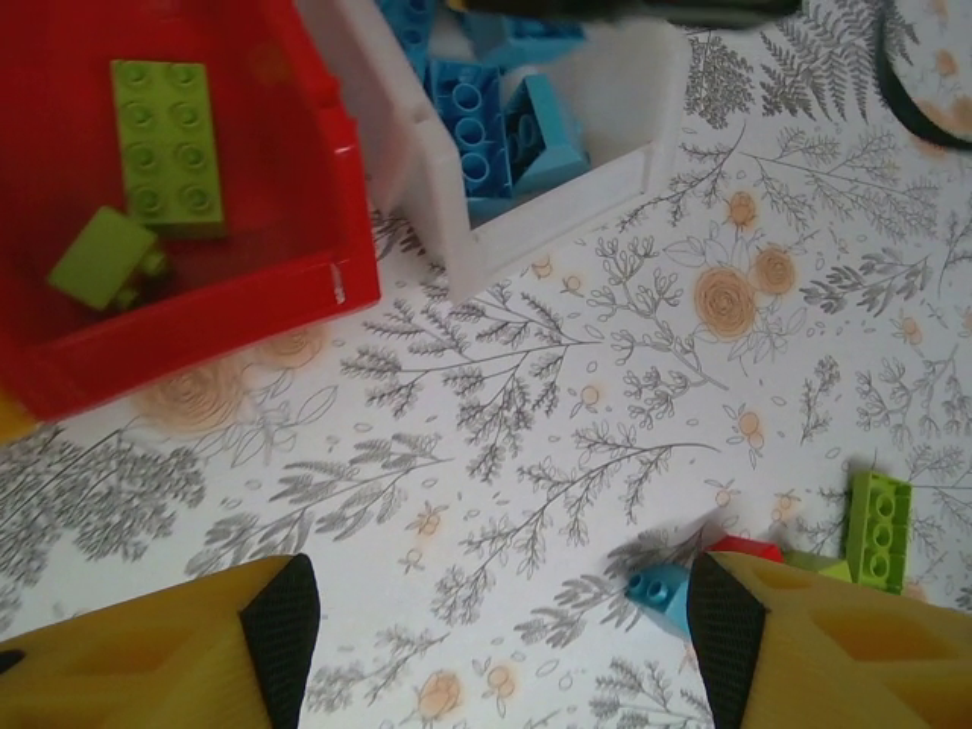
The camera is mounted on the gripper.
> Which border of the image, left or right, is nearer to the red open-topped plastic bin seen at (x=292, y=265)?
left
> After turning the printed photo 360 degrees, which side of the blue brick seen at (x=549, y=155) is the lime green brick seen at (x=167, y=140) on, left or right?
left
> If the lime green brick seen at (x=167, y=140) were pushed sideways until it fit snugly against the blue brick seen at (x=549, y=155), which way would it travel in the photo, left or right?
right
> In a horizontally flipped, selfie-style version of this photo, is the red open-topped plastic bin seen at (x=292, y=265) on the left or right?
right
